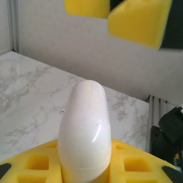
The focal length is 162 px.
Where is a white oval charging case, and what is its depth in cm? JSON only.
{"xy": [85, 135], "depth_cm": 5.5}
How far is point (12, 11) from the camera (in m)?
0.751
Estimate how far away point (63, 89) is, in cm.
64.4
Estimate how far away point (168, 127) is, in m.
0.405
